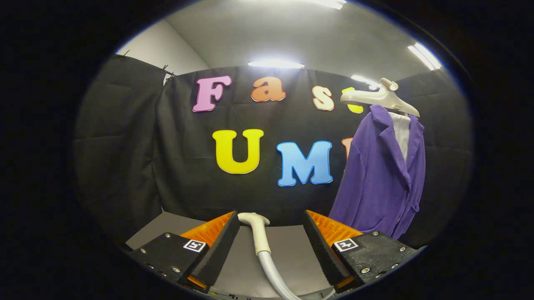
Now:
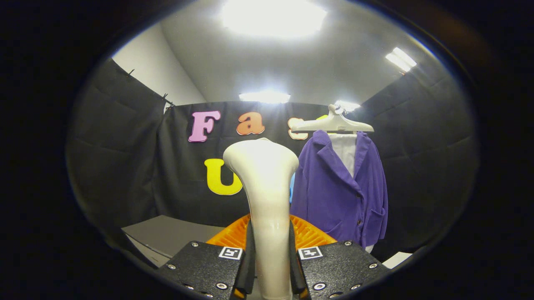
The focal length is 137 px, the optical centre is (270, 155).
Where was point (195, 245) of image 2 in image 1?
on the gripper
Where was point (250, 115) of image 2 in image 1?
[267, 80]
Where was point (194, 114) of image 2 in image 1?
[199, 81]
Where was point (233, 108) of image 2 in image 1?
[246, 73]
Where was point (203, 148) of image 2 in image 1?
[211, 118]
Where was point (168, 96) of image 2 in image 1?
[168, 67]
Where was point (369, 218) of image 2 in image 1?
[406, 214]
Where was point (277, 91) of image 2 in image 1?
[291, 59]
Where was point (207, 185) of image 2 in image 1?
[216, 162]
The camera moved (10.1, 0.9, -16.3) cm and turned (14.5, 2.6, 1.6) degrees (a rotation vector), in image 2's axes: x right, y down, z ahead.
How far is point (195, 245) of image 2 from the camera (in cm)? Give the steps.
In image 1: it moves with the camera, so can't triangulate
Estimated depth ≈ 5.9 cm
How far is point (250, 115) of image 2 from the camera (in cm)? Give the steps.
In image 1: (267, 80)
Lens distortion: too large to triangulate
Estimated depth ≈ 113.8 cm
